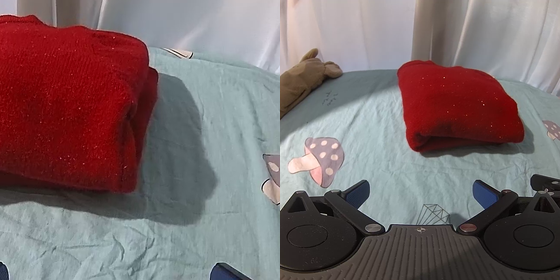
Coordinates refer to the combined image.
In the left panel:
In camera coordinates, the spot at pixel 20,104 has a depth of 25.9 cm.
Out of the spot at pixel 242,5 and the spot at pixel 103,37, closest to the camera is the spot at pixel 103,37.
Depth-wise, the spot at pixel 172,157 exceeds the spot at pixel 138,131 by 7.5 cm.
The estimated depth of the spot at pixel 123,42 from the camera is 38.9 cm.
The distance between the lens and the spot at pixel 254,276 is 26.3 cm.
